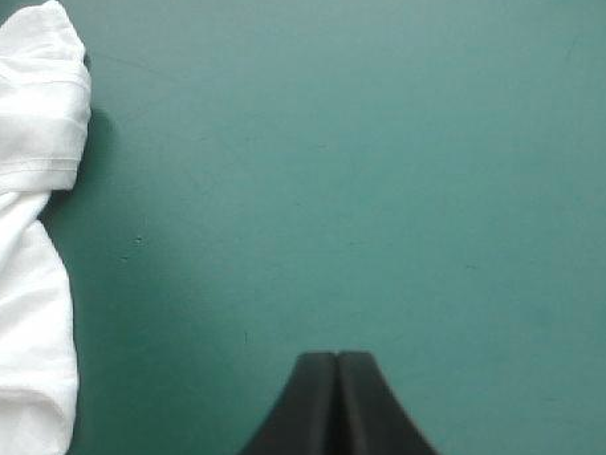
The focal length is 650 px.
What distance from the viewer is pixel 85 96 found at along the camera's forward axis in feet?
1.34

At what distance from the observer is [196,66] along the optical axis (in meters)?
0.44

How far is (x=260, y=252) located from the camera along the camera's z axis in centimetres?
33.6

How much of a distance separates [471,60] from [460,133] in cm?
6.3

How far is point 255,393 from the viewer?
0.29 m

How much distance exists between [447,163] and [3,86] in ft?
0.84

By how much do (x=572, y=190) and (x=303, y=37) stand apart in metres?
0.21

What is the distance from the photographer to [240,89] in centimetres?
41.8

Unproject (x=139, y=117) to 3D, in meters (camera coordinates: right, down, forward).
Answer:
(-0.103, -0.070, 0.422)

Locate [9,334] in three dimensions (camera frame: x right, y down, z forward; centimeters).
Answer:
(-13.9, 5.1, 32.2)

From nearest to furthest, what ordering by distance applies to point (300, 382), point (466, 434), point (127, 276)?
1. point (300, 382)
2. point (466, 434)
3. point (127, 276)

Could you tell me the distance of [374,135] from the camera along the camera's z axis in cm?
37.1

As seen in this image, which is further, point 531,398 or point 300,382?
point 531,398

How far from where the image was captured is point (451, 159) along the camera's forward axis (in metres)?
0.34

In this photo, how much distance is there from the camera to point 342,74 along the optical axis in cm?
40.9

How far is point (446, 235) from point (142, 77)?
9.63 inches

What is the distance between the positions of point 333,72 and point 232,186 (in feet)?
0.34

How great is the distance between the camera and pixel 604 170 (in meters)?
0.32

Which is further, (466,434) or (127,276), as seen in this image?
(127,276)

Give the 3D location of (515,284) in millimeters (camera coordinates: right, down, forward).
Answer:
(95, 26, 290)

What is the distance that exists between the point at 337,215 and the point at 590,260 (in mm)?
124

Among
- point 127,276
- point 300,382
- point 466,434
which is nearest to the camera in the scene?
point 300,382

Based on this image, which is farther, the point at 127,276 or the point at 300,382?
the point at 127,276
